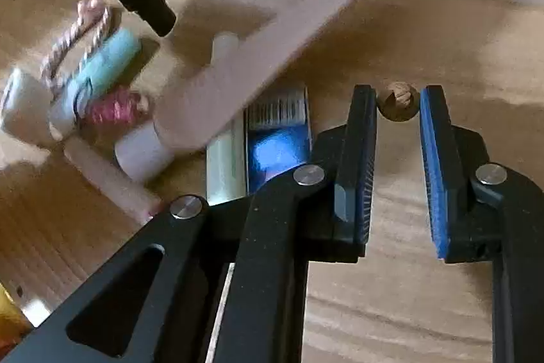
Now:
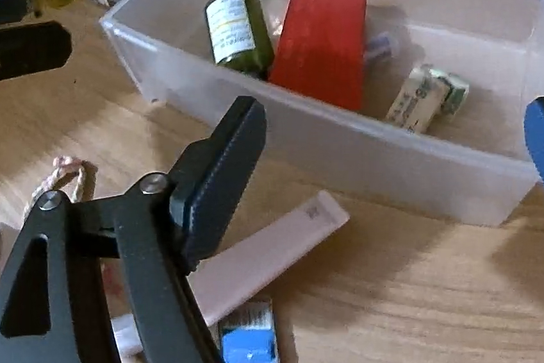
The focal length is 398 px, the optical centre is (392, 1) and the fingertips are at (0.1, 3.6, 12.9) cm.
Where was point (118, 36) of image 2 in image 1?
out of view
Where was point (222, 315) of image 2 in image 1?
[250, 97]
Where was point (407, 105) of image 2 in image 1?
out of view
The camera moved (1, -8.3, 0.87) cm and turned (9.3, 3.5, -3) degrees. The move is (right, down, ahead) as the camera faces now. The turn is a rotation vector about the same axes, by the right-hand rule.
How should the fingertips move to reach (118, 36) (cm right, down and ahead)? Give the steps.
Same point in image 1: out of view, so can't triangulate
Estimated depth ≈ 19.5 cm
Right of the camera ≈ -16.3 cm
Down from the camera ≈ 2.1 cm
From the fingertips = (right, down, depth) − fingertips = (-16.3, 2.1, 19.5) − (0.1, 3.6, 12.9) = (-16.4, -1.5, 6.6) cm
Is that point where the fingertips would close? no
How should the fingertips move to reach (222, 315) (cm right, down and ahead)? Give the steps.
Same point in image 1: (250, 97)
Lens distortion: too large to triangulate
Estimated depth ≈ 12.2 cm
Right of the camera ≈ -7.5 cm
Down from the camera ≈ 13.9 cm
From the fingertips = (right, down, depth) − fingertips = (-7.5, 13.9, 12.2) − (0.1, 3.6, 12.9) = (-7.6, 10.3, -0.7) cm
Is that point where the fingertips would close? no
